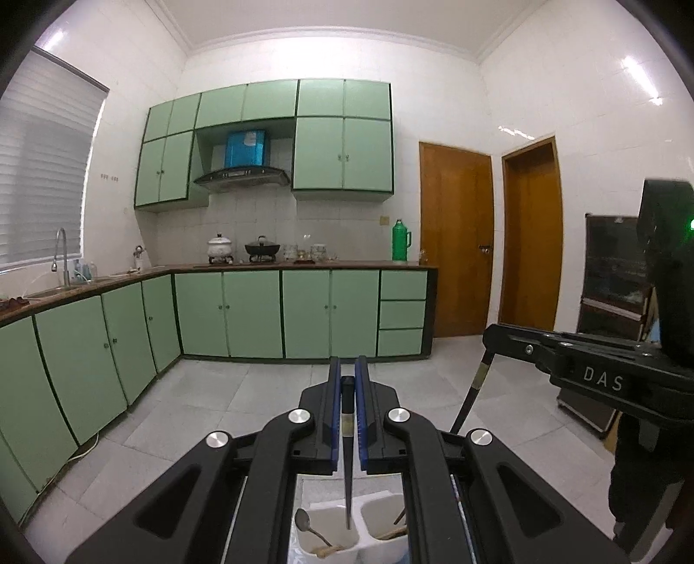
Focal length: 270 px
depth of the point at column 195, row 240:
2.29 m
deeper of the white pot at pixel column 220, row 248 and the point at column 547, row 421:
the white pot at pixel column 220, row 248
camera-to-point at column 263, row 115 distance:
1.73 m
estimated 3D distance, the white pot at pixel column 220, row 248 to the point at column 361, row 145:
1.41 m
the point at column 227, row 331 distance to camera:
1.94 m
